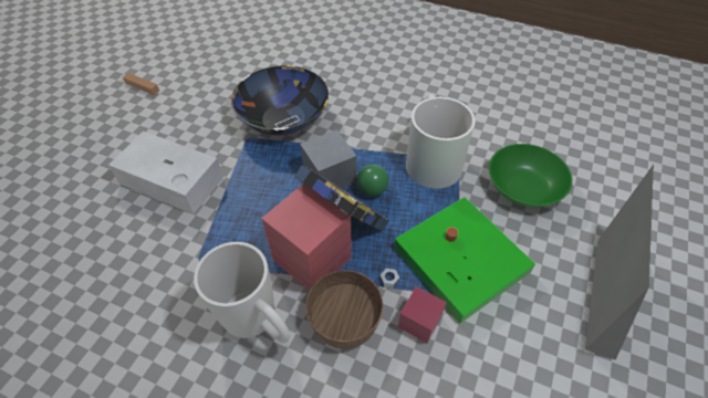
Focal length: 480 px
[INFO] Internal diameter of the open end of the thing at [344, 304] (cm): 8.0
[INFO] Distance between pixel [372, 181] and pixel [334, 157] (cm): 5.8
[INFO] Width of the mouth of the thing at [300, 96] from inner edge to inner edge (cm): 13.8
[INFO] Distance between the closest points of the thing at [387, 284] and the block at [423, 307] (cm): 2.7
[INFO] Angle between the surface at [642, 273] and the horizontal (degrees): 90
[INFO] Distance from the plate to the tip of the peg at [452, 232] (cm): 1.2
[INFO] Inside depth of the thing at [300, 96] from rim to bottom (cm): 4.4
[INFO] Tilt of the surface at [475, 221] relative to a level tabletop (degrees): 0
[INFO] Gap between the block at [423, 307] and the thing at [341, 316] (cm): 1.8
